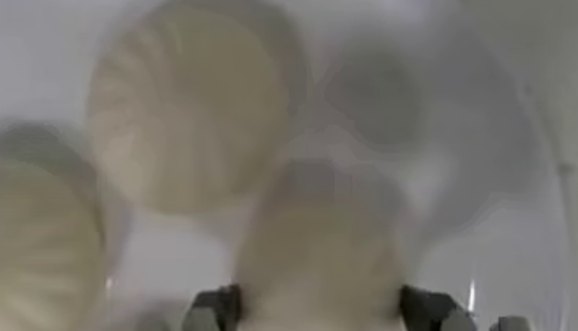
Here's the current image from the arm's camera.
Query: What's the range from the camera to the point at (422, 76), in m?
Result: Approximately 0.248 m.
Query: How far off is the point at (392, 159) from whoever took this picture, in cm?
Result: About 25.0 cm.
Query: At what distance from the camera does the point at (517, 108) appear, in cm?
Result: That's 25.1 cm.
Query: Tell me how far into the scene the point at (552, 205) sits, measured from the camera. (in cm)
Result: Approximately 25.6 cm.
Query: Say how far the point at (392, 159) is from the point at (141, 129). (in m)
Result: ~0.105 m
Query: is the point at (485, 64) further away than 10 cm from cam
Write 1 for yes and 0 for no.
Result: 1
